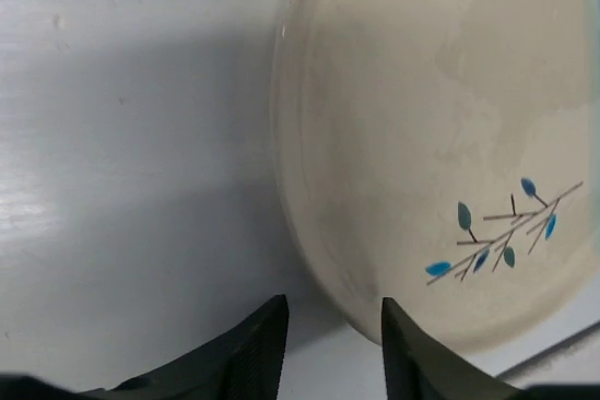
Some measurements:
**Relative to my gripper, is the plate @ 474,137 on the left or the right?**
right

**In the approach direction, what's the distance between the fingertips and the plate? Roughly is fine. Write numbers in words.**
six centimetres

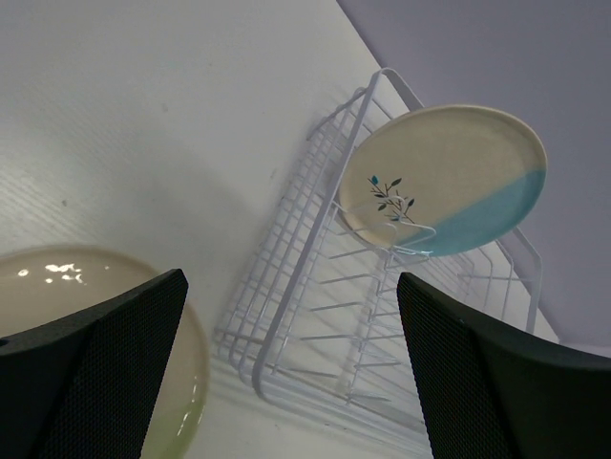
**Relative to my gripper, is the plate @ 459,171 on the left or the right?**
right

**In the approach direction, what's the distance between the fingertips and the rack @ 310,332? Roughly is fine. Write numbers in words.**
ten centimetres

